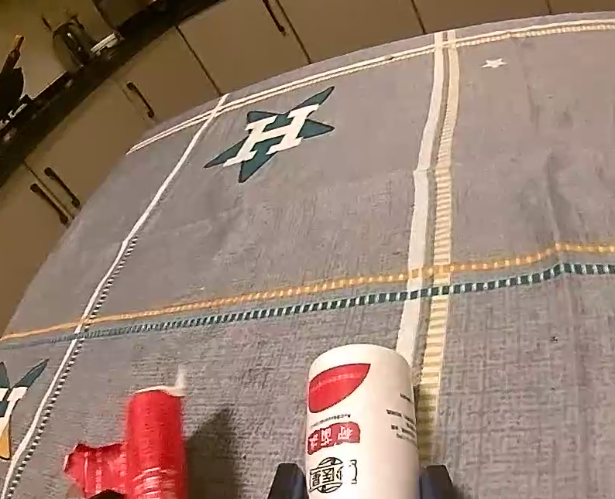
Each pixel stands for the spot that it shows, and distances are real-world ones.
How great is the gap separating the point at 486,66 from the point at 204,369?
0.25m

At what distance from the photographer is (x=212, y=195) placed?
300mm

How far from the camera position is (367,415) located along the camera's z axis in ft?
0.35

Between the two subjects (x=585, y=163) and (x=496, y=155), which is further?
(x=496, y=155)

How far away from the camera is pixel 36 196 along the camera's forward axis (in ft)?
3.15

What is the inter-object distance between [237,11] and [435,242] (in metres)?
1.41

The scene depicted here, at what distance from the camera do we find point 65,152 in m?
1.04

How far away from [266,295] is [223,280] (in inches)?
1.32

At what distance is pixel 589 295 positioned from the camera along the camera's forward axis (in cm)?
13.2

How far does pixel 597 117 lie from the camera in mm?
197

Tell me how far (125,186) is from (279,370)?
0.30 m

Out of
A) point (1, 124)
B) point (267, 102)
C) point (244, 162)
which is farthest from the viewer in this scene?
point (1, 124)

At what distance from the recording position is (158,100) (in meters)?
1.33

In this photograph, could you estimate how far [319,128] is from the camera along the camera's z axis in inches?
11.95

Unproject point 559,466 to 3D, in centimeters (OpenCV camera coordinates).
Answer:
(6.5, 5.4, 10.1)

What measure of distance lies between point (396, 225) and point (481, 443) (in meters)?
0.10

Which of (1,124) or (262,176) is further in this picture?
(1,124)

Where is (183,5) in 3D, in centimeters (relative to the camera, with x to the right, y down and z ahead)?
(-42.2, -83.9, 141.3)

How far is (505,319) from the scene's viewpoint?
141 mm

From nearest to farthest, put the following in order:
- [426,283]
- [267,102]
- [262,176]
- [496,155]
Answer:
[426,283], [496,155], [262,176], [267,102]

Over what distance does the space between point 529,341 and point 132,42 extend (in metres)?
1.44

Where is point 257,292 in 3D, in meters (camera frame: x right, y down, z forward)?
(-0.022, 0.018, 0.208)

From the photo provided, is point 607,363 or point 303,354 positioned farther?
point 303,354
